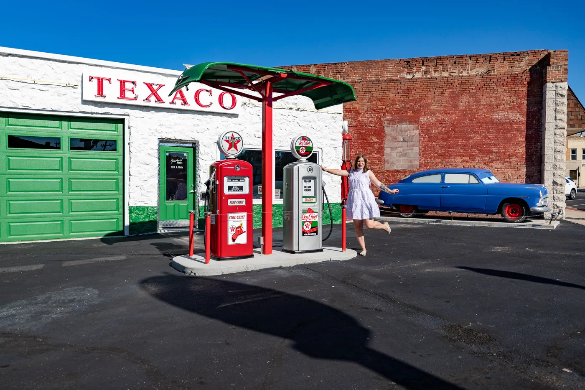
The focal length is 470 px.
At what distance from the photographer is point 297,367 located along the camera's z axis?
3633 mm

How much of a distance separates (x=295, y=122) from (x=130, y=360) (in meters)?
10.1

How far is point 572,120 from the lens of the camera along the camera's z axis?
16844 mm

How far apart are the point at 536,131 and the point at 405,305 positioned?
43.8ft

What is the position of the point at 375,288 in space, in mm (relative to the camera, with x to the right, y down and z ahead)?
(1070, 1207, 6047)

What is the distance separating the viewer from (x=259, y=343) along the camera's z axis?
13.6 ft

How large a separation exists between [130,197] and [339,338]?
8256mm

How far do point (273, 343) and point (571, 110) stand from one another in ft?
55.0

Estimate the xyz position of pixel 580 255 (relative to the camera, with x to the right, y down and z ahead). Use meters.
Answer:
(5.20, 1.10, 8.48)

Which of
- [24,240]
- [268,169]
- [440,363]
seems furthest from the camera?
[24,240]

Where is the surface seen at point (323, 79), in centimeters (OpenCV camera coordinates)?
(54, -203, 823)

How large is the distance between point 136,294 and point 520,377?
4359 millimetres

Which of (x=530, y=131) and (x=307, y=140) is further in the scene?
(x=530, y=131)

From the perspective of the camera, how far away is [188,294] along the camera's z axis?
580 centimetres

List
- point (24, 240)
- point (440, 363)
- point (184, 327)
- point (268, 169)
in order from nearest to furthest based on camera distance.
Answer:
point (440, 363)
point (184, 327)
point (268, 169)
point (24, 240)

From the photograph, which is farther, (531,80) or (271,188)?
(531,80)

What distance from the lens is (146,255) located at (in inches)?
339

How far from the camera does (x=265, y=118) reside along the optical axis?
26.1ft

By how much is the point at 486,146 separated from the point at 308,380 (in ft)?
49.4

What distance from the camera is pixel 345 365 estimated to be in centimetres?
368

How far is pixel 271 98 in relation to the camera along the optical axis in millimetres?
8156

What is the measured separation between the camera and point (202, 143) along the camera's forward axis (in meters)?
12.0

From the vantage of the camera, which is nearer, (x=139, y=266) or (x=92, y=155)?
(x=139, y=266)
